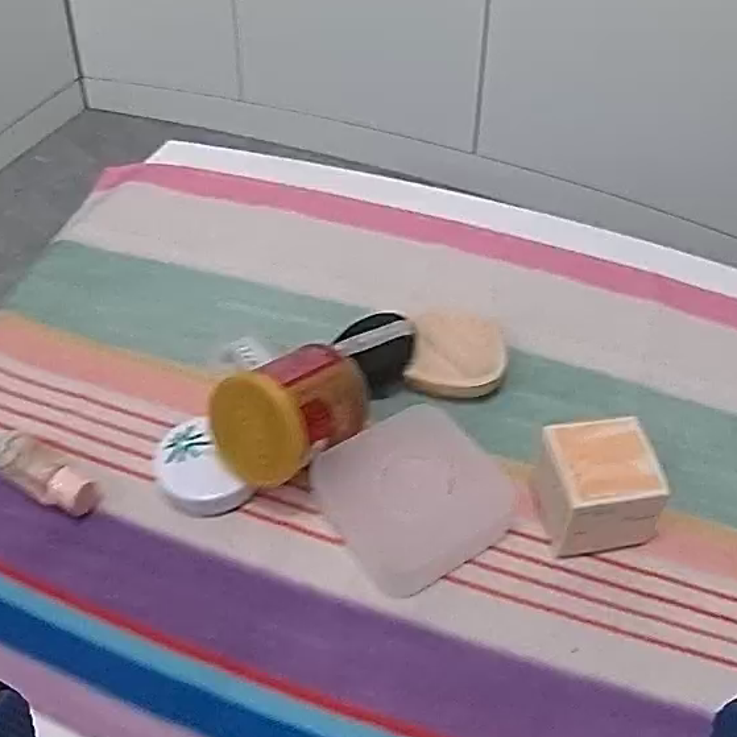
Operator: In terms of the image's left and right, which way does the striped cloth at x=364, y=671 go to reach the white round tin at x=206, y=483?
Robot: left
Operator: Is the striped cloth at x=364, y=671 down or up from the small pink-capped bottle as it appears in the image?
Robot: down
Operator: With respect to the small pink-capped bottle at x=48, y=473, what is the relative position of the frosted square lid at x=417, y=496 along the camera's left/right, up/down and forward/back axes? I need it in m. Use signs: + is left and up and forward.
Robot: (-0.192, -0.010, -0.008)
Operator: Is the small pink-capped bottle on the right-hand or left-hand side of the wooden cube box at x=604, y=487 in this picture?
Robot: left
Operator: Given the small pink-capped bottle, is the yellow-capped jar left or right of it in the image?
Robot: right
